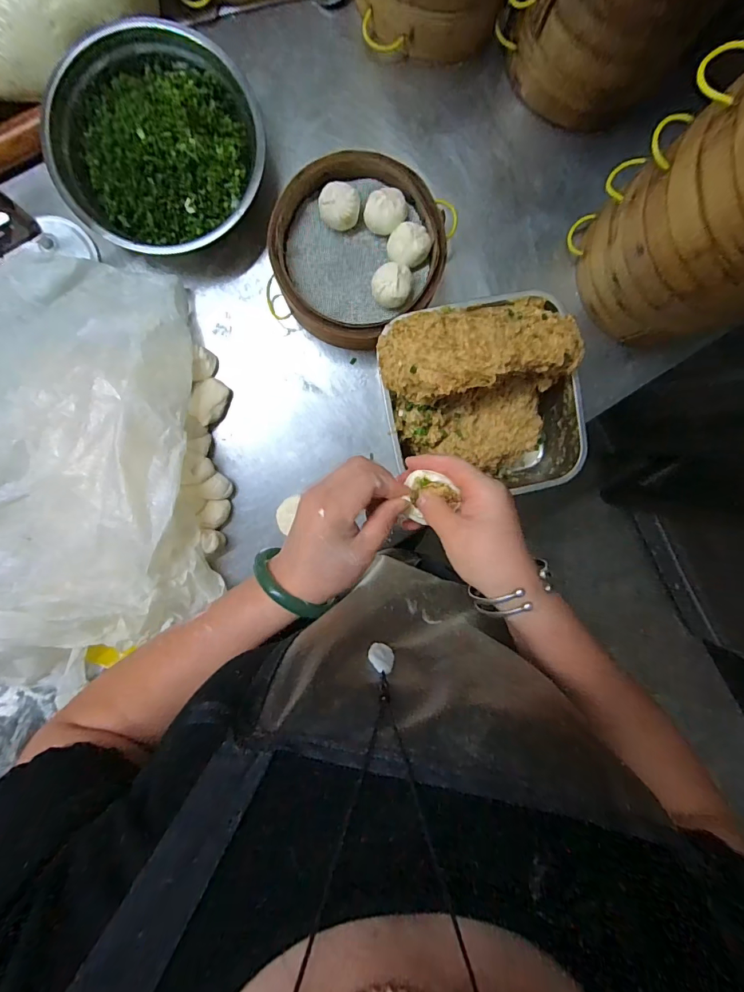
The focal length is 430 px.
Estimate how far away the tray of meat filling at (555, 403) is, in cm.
45.3
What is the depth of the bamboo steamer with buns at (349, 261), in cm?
46.8
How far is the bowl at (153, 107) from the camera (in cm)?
45.0
